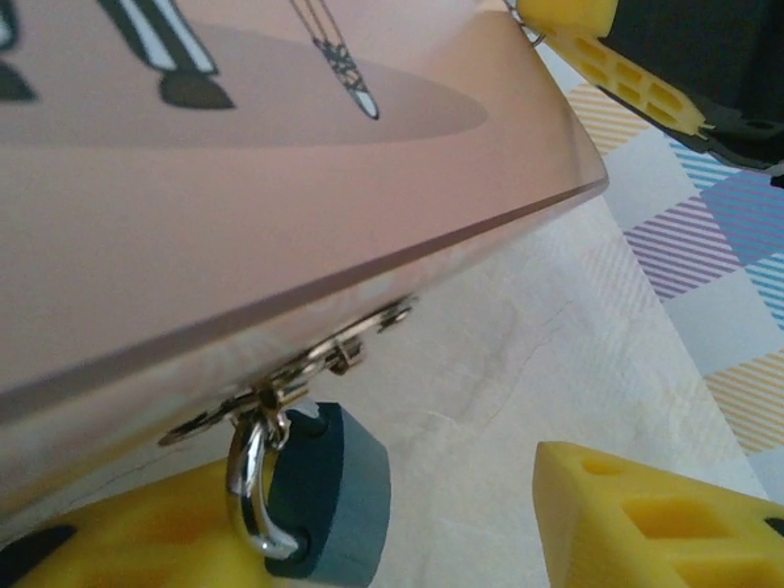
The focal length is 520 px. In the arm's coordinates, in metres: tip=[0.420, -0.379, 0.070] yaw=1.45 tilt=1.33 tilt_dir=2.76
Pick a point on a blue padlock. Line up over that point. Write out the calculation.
Blue padlock: pixel (335, 496)
Where the gripper would land: (267, 529)
Gap right in the image ≈ -0.019 m, ignoring height (the point only appears right of the landing spot because of the viewpoint)
Gap up in the image ≈ -0.010 m, ignoring height (the point only appears above the landing spot because of the viewpoint)
Image right, in the arm's axes = (cos(yaw), sin(yaw)) = (cos(1.45), sin(1.45)) = (0.121, 0.993)
Image up, in the arm's axes = (-sin(yaw), cos(yaw)) = (-0.993, 0.121)
Move = gap right * image right + gap up * image up = -0.019 * (0.121, 0.993) + (-0.010) * (-0.993, 0.121) = (0.008, -0.020) m
Goal = tip + move = (0.420, -0.379) + (0.008, -0.020) = (0.428, -0.399) m
Distance to move = sqrt(0.008^2 + (-0.020)^2) = 0.022 m
Lined up before the move (within 0.02 m)? 0.022 >= 0.02, so no
